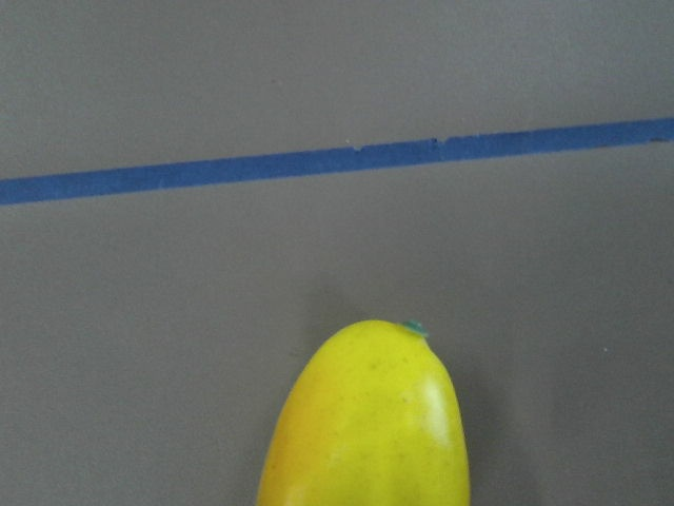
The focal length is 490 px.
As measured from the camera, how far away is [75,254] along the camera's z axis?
192mm

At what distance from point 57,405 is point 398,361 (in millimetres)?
133

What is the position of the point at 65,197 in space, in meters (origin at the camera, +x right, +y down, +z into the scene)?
(-0.108, -0.023, 0.194)

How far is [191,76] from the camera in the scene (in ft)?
0.66

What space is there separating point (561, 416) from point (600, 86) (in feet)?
0.45

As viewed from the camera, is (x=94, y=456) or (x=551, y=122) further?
(x=551, y=122)

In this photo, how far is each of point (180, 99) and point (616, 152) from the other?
18.2 centimetres

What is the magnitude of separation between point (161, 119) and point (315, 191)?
6.9 cm

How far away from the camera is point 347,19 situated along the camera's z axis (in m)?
0.21

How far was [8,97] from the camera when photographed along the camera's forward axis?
0.20 meters

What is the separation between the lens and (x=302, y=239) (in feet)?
0.64

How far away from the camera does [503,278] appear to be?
197mm

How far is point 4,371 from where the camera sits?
0.613 feet

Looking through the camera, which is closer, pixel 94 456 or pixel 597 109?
pixel 94 456

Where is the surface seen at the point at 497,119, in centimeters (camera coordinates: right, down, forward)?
(6.7, -5.7, 20.4)

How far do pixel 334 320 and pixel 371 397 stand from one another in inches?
2.20

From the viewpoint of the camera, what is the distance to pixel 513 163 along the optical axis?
0.664ft

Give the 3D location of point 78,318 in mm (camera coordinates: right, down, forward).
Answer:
(-100, 25, 190)

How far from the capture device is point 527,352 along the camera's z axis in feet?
0.64

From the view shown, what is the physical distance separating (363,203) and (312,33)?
0.08m
